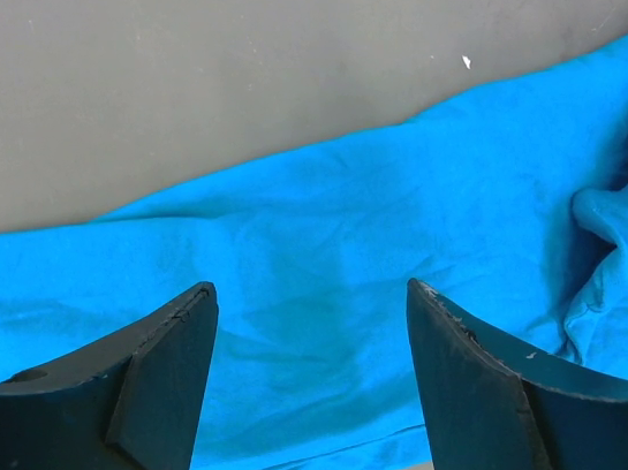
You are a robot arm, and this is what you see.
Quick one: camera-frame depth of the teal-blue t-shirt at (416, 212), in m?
0.202m
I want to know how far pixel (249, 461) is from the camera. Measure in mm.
187mm
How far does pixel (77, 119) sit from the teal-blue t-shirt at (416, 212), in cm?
16.9cm
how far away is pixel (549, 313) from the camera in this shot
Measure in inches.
7.9in
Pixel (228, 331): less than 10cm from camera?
nope
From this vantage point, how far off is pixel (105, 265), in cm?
20.6cm
